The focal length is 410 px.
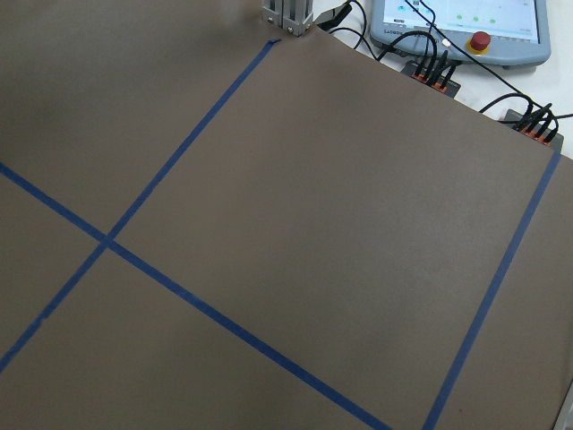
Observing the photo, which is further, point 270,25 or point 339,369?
point 270,25

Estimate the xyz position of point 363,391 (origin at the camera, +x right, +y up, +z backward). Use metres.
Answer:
(0.076, -0.179, -0.419)

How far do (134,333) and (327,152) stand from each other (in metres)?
0.303

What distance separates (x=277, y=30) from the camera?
58.6 centimetres

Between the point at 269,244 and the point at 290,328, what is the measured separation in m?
0.096

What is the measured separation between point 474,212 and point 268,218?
245 millimetres

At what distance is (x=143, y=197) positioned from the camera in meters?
0.491

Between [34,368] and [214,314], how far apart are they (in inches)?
7.36

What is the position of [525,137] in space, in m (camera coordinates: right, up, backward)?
(0.307, 0.098, -0.533)

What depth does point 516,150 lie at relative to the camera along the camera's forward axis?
1.725ft

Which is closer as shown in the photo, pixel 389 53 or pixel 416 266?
pixel 416 266

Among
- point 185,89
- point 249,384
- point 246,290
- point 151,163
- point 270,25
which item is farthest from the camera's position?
point 270,25

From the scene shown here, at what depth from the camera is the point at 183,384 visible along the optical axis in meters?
0.417

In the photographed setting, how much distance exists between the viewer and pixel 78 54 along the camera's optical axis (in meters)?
0.566

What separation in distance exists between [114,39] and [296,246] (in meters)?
0.391

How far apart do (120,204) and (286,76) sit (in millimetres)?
271

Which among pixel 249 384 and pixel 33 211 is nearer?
pixel 249 384

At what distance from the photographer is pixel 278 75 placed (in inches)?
22.04

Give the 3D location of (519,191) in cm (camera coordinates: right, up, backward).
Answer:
(28.3, 2.7, -50.5)

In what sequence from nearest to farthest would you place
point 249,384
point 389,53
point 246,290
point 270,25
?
1. point 249,384
2. point 246,290
3. point 270,25
4. point 389,53

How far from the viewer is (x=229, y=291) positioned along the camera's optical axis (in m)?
0.453

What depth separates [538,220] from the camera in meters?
0.491

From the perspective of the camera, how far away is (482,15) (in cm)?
70.4
